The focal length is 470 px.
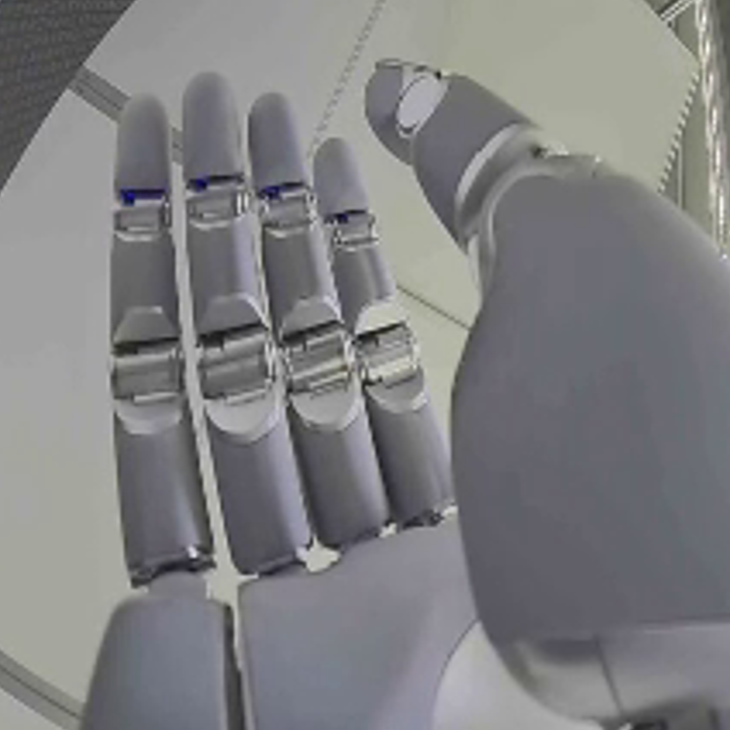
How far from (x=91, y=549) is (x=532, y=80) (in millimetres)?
1447

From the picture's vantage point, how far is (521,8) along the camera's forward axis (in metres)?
1.065

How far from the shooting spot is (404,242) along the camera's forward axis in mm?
1026

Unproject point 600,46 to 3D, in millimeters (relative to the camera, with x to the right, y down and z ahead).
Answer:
(659, -725, 1074)

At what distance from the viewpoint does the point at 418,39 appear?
1.097 m

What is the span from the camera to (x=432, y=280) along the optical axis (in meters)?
1.036

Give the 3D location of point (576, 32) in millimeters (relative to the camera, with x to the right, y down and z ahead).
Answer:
(579, -747, 1070)

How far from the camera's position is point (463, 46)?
1.101 metres

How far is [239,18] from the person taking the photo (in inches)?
38.93

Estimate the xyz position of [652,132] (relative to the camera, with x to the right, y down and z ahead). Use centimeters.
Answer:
(85.2, -54.3, 113.1)

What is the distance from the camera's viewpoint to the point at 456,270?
3.354 feet

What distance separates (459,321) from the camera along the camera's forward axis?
1043mm

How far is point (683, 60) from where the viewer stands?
1.059m
